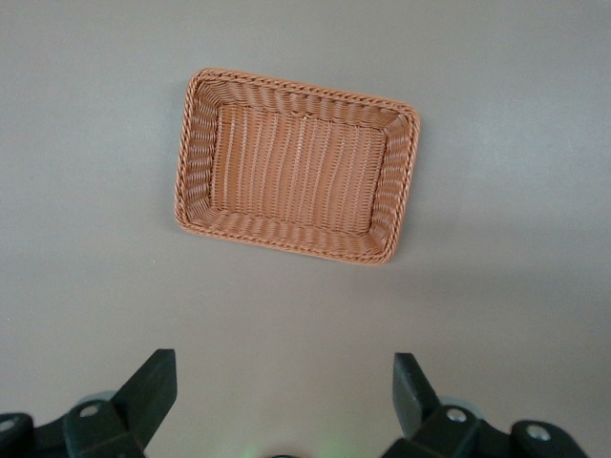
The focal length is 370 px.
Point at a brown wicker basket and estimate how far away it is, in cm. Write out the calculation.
Pixel: (291, 166)
Opposite edges: (180, 145), (407, 188)
Size in pixels = √((407 - 180)² + (188 - 145)²) = 231 px
Actual size ≈ 34.2 cm
Distance = focal length · actual size / size in pixels = 370 · 34.2 / 231 = 54.8 cm
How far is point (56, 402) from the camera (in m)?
0.684
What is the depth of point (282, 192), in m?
0.611
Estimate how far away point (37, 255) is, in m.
0.640
